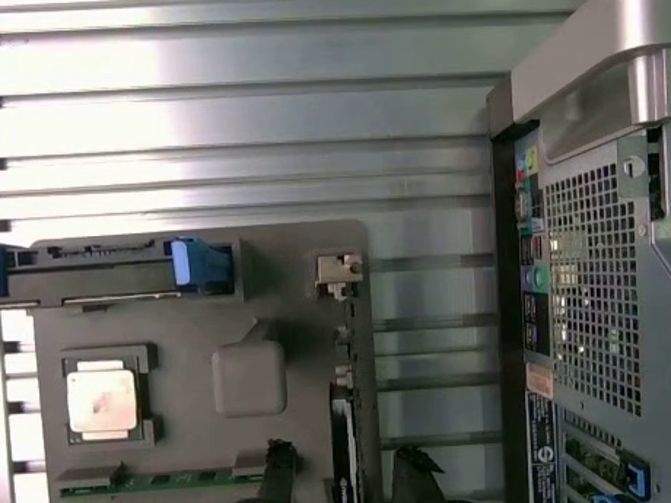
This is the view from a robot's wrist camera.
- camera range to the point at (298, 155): 0.38 metres.
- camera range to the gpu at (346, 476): 0.29 metres.
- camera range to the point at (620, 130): 0.25 metres.
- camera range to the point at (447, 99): 0.39 metres.
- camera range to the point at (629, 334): 0.25 metres.
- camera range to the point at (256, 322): 0.37 metres.
